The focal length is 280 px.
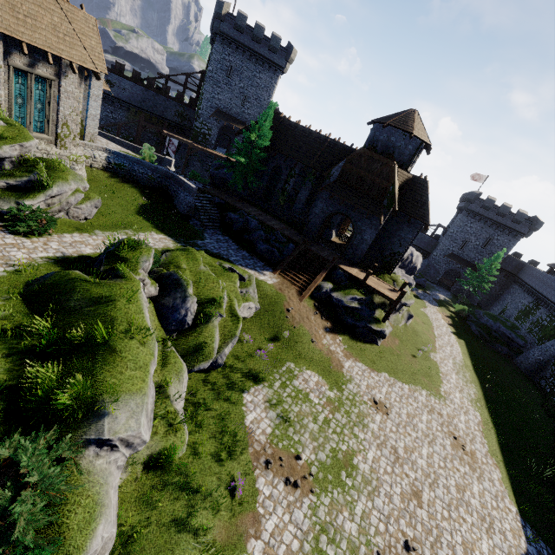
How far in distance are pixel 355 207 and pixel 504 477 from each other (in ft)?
66.1

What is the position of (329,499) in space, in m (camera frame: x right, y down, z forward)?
(2.07, 8.77, 10.94)

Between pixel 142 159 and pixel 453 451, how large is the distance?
32476 mm

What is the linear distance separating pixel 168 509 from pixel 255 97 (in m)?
48.1

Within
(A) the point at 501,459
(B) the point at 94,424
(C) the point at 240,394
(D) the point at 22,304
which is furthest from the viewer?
(A) the point at 501,459

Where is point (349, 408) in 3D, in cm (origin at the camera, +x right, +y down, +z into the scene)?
(403, 735, 1562)

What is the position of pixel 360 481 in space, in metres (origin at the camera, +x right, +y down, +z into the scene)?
(3.61, 8.91, 12.11)

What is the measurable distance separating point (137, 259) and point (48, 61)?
14.9 m

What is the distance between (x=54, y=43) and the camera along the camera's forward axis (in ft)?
55.0

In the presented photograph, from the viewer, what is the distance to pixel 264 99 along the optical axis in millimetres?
42500

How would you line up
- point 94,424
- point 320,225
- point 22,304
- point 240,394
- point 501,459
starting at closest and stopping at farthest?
point 94,424, point 22,304, point 240,394, point 501,459, point 320,225

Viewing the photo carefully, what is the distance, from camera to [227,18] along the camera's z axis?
1428 inches

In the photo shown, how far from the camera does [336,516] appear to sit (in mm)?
10508

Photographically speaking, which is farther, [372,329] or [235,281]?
[372,329]

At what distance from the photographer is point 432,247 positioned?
184 feet

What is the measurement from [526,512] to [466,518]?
509cm

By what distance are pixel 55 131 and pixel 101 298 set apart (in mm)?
17096

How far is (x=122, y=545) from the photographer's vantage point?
7.26 m

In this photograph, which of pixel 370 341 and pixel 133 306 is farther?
pixel 370 341

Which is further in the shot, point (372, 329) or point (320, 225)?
point (320, 225)

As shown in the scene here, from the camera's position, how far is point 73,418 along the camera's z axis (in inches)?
282

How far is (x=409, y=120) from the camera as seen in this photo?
24844mm

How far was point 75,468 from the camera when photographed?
256 inches
